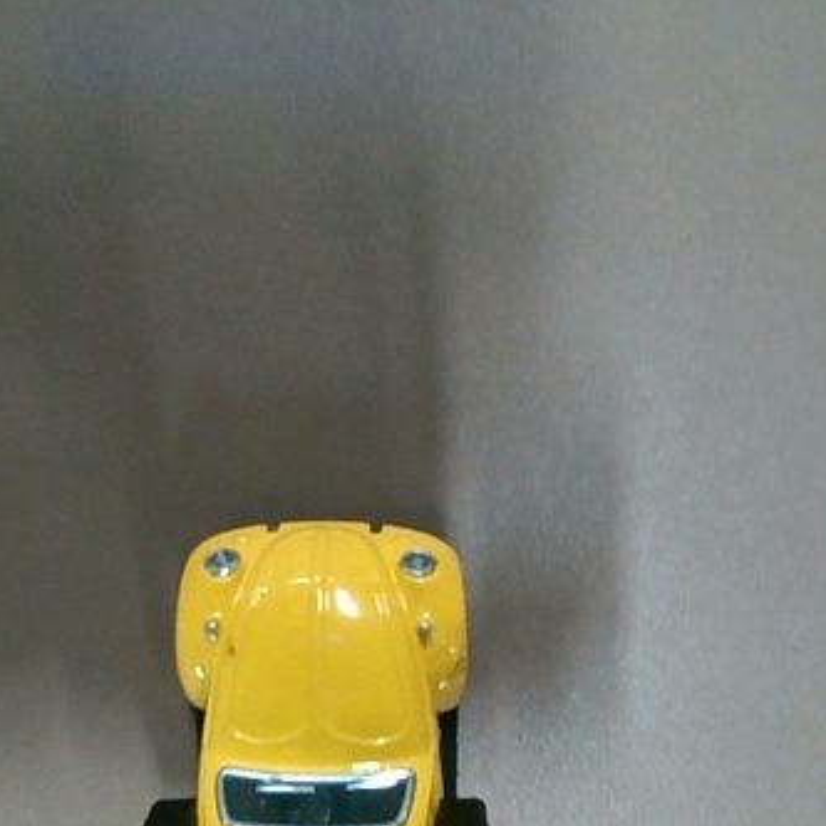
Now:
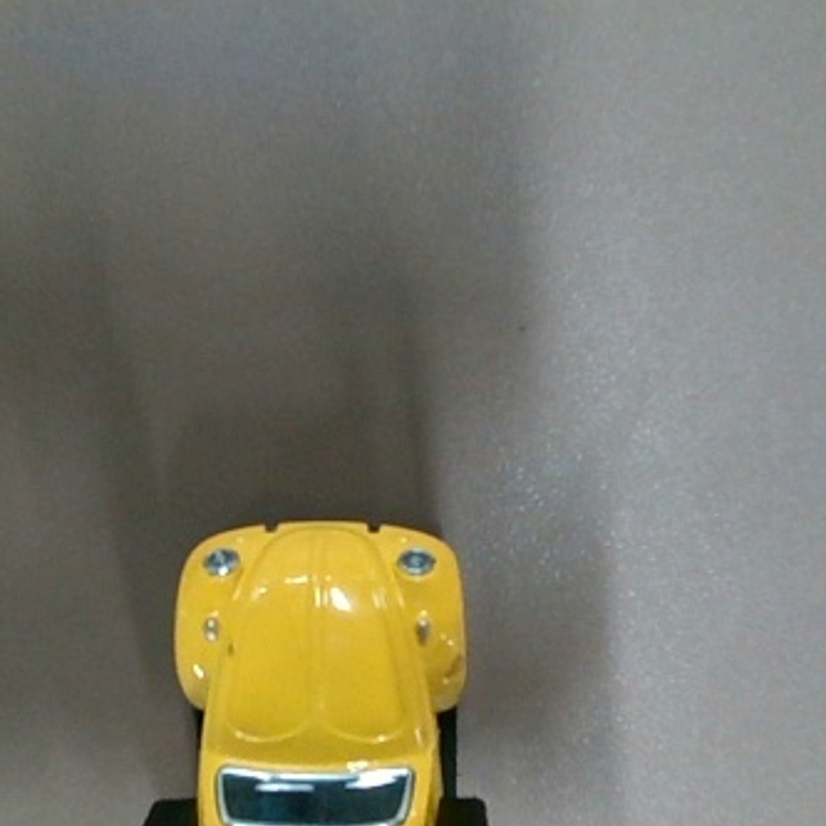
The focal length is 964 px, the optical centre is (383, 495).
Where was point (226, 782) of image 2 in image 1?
moved
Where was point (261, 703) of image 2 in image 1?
moved
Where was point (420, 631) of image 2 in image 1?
moved
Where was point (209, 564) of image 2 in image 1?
moved
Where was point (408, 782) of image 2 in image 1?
moved
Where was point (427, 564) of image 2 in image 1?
moved
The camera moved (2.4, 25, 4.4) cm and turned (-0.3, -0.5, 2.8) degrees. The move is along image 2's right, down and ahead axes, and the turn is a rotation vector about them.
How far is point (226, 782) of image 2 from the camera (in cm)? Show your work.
Match in image 1: it moved, so can't triangulate
Depth by eye ~ 12.7 cm
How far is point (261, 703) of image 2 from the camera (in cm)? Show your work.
Match in image 1: it moved, so can't triangulate
Depth by eye ~ 13.0 cm
